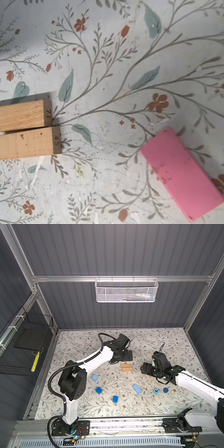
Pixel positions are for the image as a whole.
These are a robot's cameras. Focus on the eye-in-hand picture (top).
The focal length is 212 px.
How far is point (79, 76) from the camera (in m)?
0.206
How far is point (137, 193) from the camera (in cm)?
17.9
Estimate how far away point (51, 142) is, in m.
0.197
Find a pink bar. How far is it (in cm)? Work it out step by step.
Pixel: (180, 172)
Endpoints: (165, 187), (197, 162)
Span in pixels = √((197 − 165)² + (187 − 162)²) = 41 px
Real span ≈ 2.8 cm
Distance = focal length × real span / span in pixels = 212 × 2.8 / 41 = 14.5 cm
